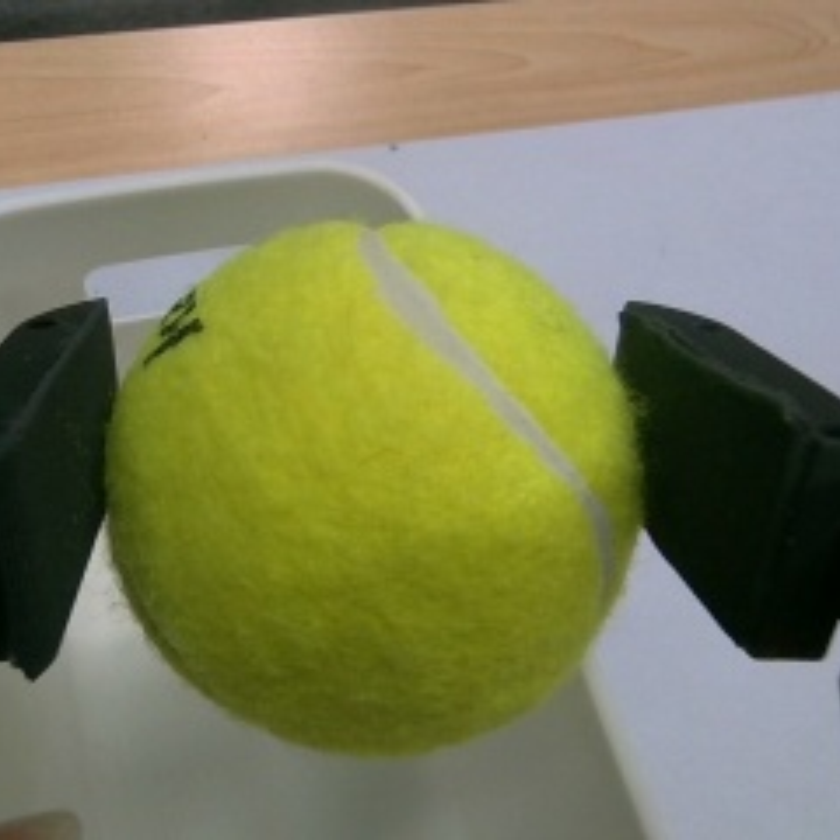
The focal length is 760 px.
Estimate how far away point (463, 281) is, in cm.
7.4
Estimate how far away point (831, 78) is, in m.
0.374
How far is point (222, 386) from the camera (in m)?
0.072
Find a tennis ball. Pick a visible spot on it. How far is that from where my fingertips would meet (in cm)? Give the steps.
Where the fingertips would meet: pixel (348, 387), depth ≈ 10.8 cm
Tennis ball: pixel (372, 467), depth ≈ 6.6 cm
Forward = object depth - fingertip depth = 6.6 - 10.8 = -4.2 cm
Right of the fingertips ≈ 0.0 cm
Down from the fingertips ≈ 0.9 cm
Total distance = sqrt(forward^2 + right^2 + down^2) = sqrt((-4.2)^2 + 0.0^2 + 0.9^2) = 4.3 cm
